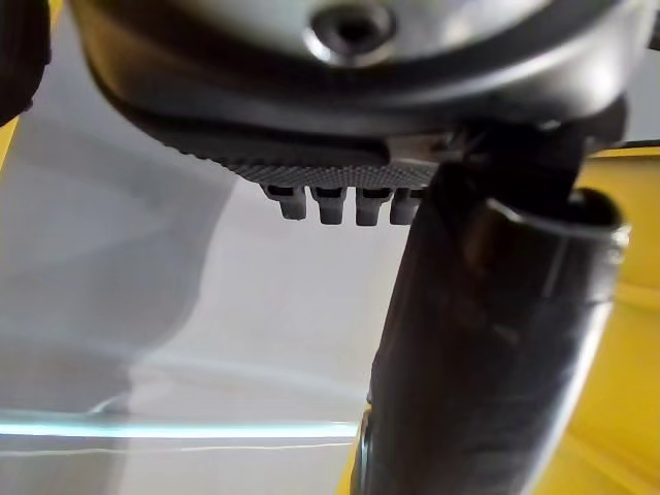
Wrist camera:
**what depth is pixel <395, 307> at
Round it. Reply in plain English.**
From the lens, pixel <395, 307> is about 2 inches away.

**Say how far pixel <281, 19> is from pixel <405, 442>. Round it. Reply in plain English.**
distance from pixel <281, 19> to pixel <405, 442> is roughly 3 inches

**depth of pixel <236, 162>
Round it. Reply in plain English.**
The estimated depth of pixel <236, 162> from the camera is 3 inches.

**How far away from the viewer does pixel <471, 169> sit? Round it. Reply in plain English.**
Seen from the camera, pixel <471, 169> lies at a depth of 2 inches.

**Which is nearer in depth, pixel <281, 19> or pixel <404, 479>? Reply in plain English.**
Looking at pixel <281, 19> and pixel <404, 479>, the camera sits closer to pixel <281, 19>.

